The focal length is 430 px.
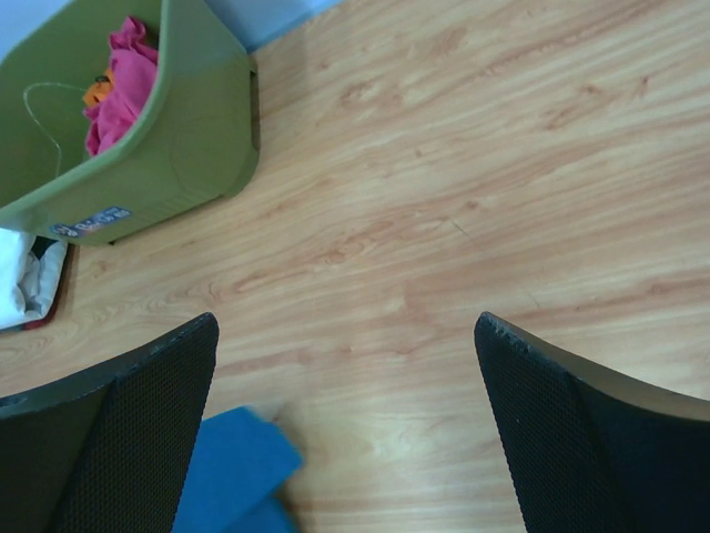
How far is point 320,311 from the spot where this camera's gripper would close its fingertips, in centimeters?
30.2

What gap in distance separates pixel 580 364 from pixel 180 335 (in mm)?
100

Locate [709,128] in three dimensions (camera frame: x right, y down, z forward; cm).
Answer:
(27.3, -10.4, 32.3)

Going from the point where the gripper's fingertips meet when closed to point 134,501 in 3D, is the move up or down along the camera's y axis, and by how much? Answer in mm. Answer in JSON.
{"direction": "down", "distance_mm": 31}

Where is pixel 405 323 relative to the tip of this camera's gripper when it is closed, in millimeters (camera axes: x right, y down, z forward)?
(52, 35, 251)

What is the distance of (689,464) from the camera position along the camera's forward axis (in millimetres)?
56

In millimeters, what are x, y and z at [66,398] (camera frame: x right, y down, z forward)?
(-51, 24, 76)

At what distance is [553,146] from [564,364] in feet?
1.099

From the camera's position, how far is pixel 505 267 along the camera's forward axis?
37.0 centimetres

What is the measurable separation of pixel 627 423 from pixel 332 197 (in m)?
0.427

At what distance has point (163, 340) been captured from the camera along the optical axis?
0.113m

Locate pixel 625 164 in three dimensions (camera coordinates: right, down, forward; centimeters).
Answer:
(22.3, -8.1, 34.5)

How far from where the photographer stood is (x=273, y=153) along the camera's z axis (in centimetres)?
53.9

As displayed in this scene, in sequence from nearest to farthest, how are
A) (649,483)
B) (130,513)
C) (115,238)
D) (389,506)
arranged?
(649,483), (130,513), (389,506), (115,238)

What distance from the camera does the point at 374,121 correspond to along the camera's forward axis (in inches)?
18.78

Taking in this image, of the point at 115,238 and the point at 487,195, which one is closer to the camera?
the point at 487,195

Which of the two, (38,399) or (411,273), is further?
(411,273)

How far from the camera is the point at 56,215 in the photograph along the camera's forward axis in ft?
1.678

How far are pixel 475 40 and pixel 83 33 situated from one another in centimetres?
51.6

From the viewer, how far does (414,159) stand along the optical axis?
440mm

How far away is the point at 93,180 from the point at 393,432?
39.2 centimetres

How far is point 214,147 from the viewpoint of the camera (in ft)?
1.550

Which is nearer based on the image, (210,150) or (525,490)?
(525,490)

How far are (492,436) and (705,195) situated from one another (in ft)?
0.793

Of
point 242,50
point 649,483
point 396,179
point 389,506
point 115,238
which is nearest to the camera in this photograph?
point 649,483

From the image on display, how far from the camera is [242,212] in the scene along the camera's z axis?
53.9 cm

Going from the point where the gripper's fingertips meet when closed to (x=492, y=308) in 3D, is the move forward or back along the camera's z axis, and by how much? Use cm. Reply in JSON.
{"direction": "forward", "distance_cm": 21.8}
